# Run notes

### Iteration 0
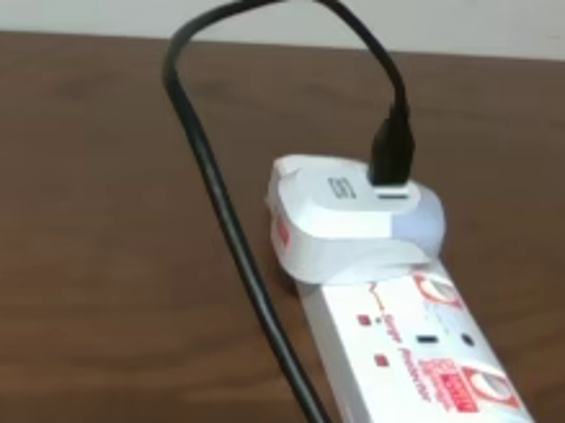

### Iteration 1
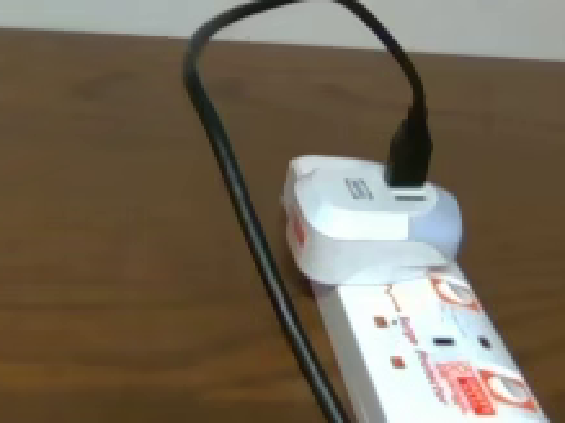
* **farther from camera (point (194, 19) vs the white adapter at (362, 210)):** Point (194, 19)
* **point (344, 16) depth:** 63.4 centimeters
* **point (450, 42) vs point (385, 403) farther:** Point (450, 42)
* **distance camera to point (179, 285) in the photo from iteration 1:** 37.5 centimeters
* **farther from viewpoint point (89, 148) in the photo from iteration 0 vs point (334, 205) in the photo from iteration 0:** Point (89, 148) in the photo from iteration 0
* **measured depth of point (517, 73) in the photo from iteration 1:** 64.6 centimeters
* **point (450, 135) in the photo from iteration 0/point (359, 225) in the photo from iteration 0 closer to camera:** Point (359, 225) in the photo from iteration 0
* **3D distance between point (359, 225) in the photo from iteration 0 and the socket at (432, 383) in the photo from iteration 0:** 7.1 centimeters
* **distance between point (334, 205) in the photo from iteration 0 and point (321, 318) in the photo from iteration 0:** 4.8 centimeters
